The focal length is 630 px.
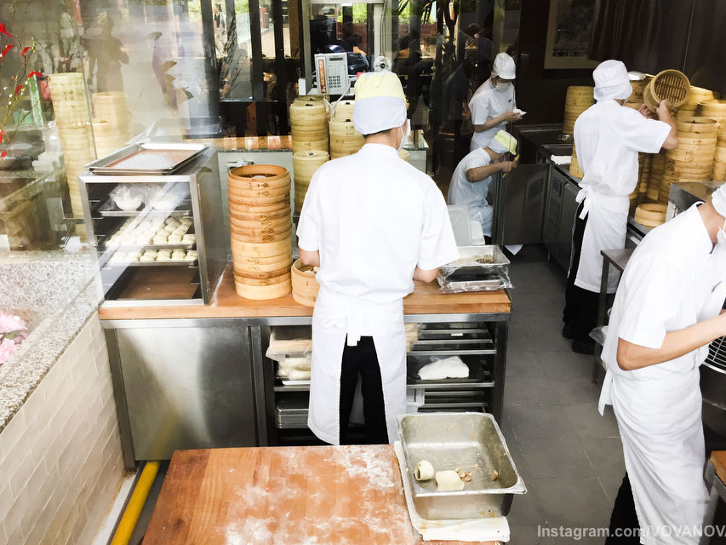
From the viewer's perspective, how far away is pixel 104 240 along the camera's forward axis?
258cm

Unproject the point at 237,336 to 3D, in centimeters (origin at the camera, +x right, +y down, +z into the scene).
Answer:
(-53, 27, 269)

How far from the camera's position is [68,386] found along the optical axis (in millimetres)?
2325

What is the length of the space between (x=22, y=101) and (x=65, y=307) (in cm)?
79

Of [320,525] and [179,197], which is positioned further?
[179,197]

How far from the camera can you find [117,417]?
2.77m

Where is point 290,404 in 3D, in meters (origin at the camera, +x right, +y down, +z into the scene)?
(-0.33, 0.60, 2.88)

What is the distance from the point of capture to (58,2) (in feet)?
8.69

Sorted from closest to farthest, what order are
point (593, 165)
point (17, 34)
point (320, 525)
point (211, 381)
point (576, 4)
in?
point (320, 525) < point (17, 34) < point (211, 381) < point (593, 165) < point (576, 4)

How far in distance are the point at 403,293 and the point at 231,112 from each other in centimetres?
338

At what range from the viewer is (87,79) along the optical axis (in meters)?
2.94

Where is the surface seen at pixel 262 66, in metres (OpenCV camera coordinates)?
(-0.81, -1.67, 5.16)

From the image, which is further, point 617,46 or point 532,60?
point 532,60

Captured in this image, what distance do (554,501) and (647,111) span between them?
244 centimetres

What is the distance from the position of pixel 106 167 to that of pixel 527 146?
4213mm

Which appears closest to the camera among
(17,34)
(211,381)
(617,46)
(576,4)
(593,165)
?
(17,34)

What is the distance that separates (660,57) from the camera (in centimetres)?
401

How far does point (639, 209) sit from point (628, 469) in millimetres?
2121

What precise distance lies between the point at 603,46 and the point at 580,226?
1.87 meters

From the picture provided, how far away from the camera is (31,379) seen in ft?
6.83

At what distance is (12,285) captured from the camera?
235cm

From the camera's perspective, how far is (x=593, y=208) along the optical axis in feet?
12.7

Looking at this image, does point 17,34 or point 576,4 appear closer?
point 17,34
